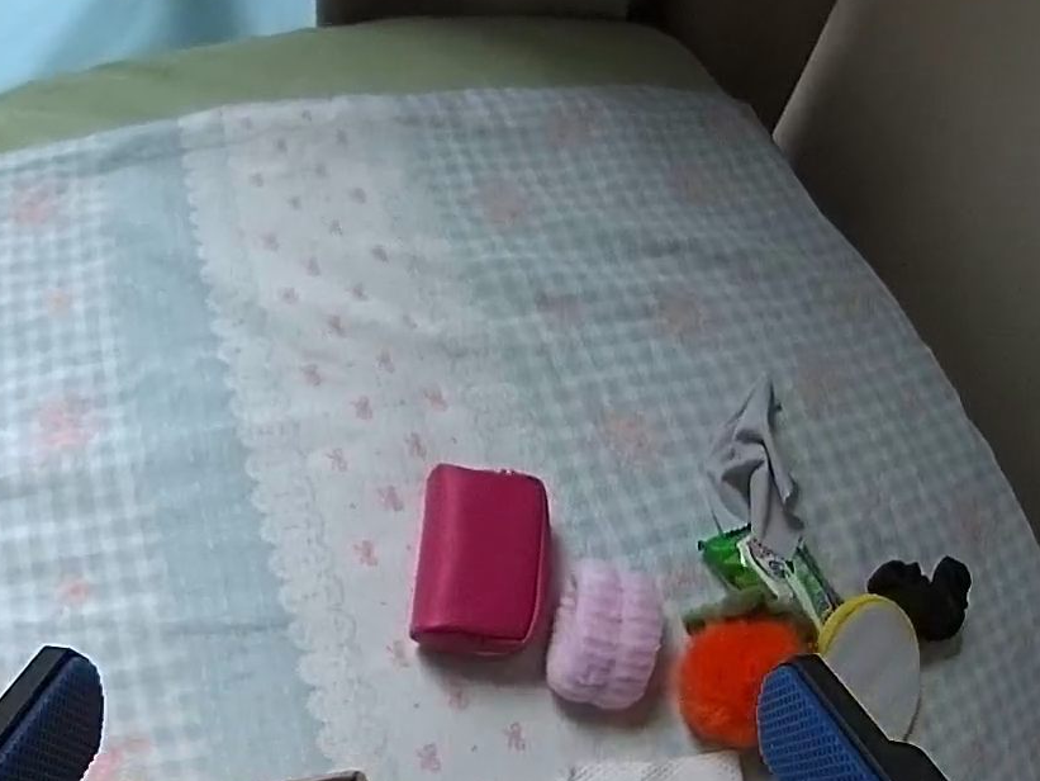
In terms of distance to the camera, between the orange fluffy toy and the grey cloth @ (753, 486) the larger belongs to the grey cloth.
The physical width of the magenta leather pouch comes out to 7.2 centimetres.
Judging from the image, the magenta leather pouch is about 10.2 centimetres long.
